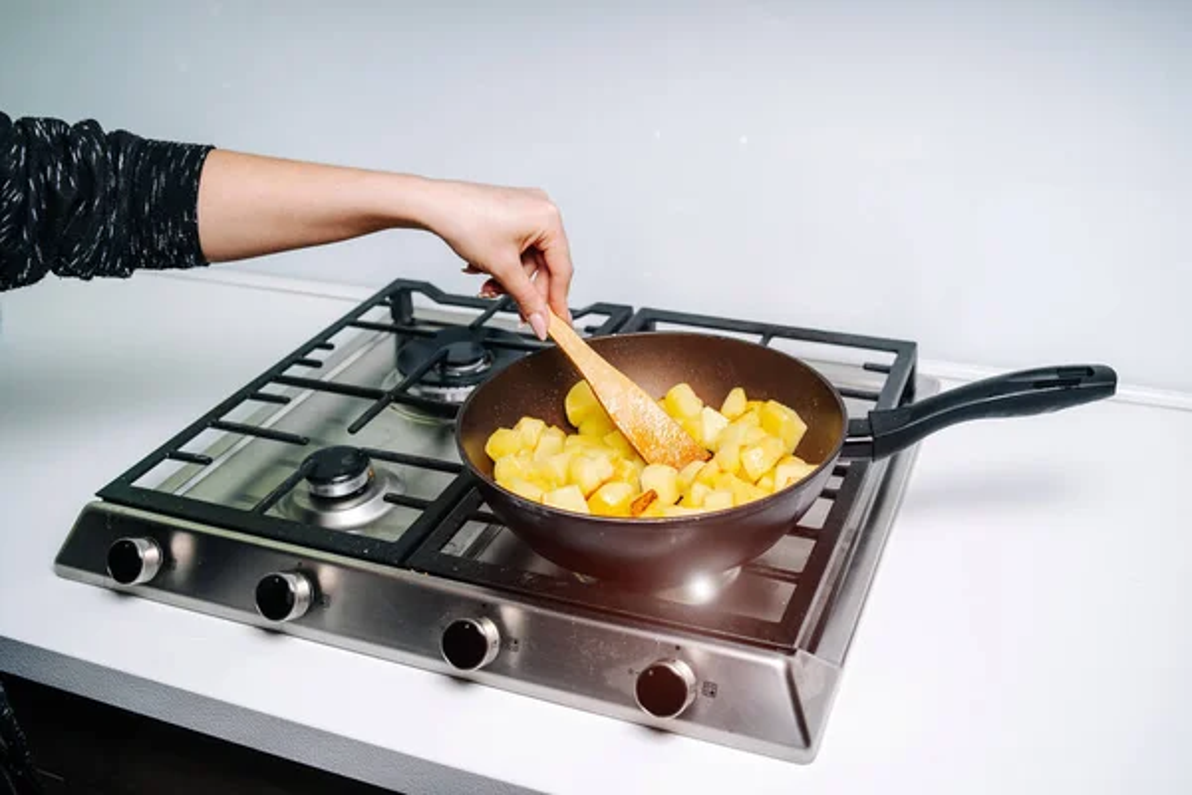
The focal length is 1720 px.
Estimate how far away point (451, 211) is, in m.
1.220
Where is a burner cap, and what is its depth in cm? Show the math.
Position in the image: (455, 356)
Edge pixels: (398, 366), (523, 340)
Span in pixels = sqrt((523 - 398)^2 + (366 - 340)^2) = 128 px
Physical span: about 10.7 cm
Distance = focal length * physical span / span in pixels = 1720 * 10.7 / 128 = 143.8 cm
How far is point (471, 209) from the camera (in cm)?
121.9
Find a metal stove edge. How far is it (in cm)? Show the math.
Position in the image: (519, 623)
Edge pixels: (60, 563), (841, 670)
Span in pixels = sqrt((841 - 60)^2 + (670 - 563)^2) = 788 px
Physical span: about 51.2 cm
Distance = focal length * physical span / span in pixels = 1720 * 51.2 / 788 = 111.8 cm
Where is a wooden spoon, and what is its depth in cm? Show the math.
Position in the image: (628, 404)
Edge pixels: (551, 313), (686, 464)
Span in pixels = sqrt((686 - 551)^2 + (464 - 313)^2) = 203 px
Physical span: about 14.3 cm
Distance = focal length * physical span / span in pixels = 1720 * 14.3 / 203 = 121.2 cm
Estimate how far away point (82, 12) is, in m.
1.666
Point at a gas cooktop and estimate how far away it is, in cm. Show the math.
Position in the image: (449, 573)
Edge pixels: (110, 483), (867, 591)
Span in pixels = sqrt((867 - 110)^2 + (591 - 483)^2) = 765 px
Physical span: about 52.9 cm
Distance = focal length * physical span / span in pixels = 1720 * 52.9 / 765 = 118.9 cm
